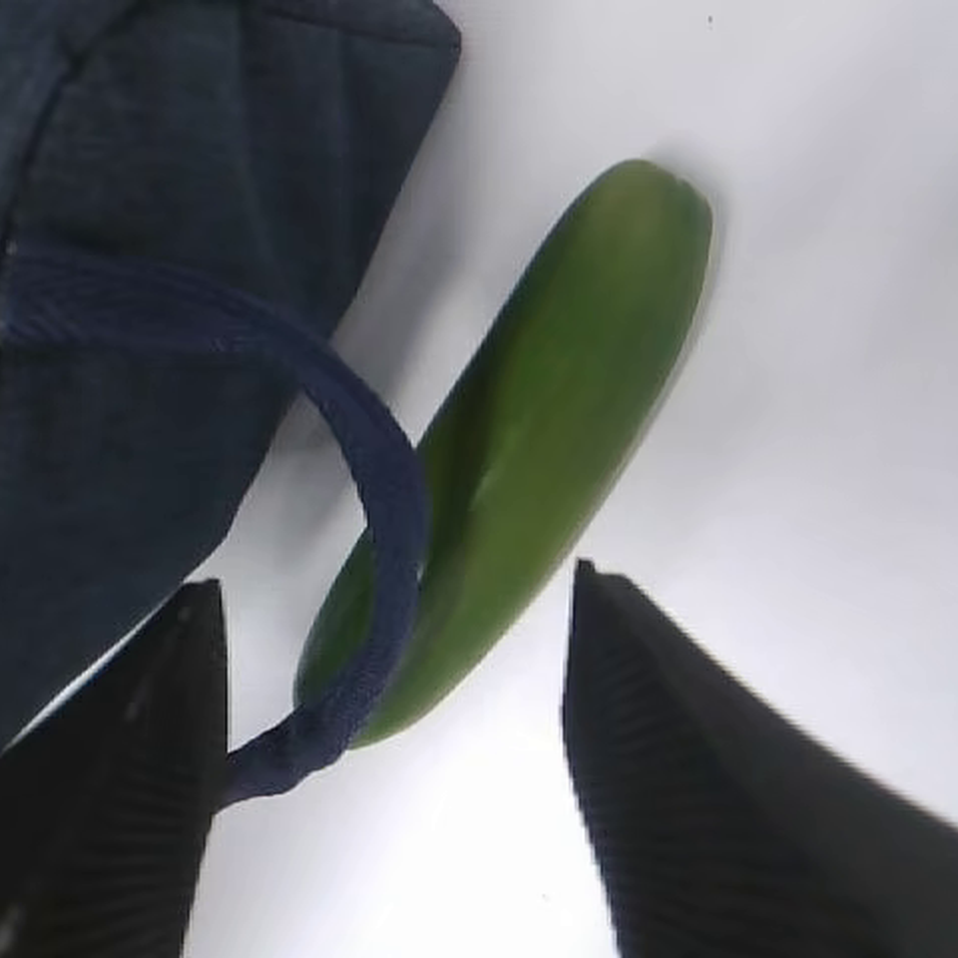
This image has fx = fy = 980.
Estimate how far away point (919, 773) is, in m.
0.24
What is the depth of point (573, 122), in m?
0.29
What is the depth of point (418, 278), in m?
0.30
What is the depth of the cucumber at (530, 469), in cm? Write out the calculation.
Physical size ≈ 4.7 cm
Endpoints: (439, 413), (595, 510)
Size in pixels = √((595 − 439)² + (510 − 413)²) = 184 px
Distance from the camera = focal length × physical size / size in pixels = 980 × 4.7 / 184 = 25.0 cm
